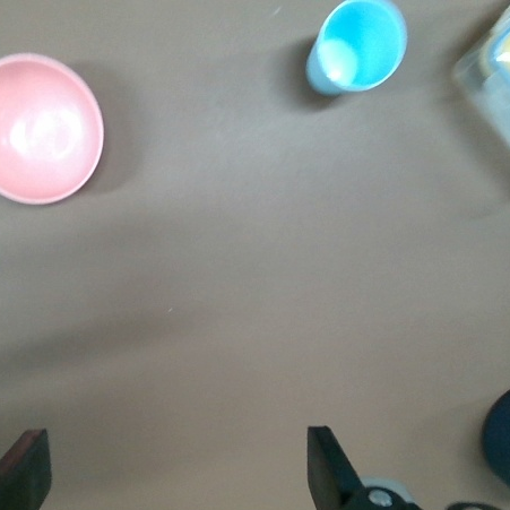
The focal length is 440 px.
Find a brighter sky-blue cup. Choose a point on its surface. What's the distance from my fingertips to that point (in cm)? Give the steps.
Where the fingertips would meet: pixel (180, 432), depth ≈ 16.4 cm
Brighter sky-blue cup: pixel (356, 44), depth ≈ 44.4 cm
Forward = object depth - fingertip depth = 44.4 - 16.4 = 28.0 cm
Right of the fingertips ≈ 16.1 cm
Down from the fingertips ≈ -29.4 cm
Straight-line distance = sqrt(forward^2 + right^2 + down^2) = sqrt(28.0^2 + 16.1^2 + (-29.4)^2) = 43.7 cm
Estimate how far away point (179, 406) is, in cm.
53.7
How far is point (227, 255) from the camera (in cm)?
49.9
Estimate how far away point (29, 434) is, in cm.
14.2
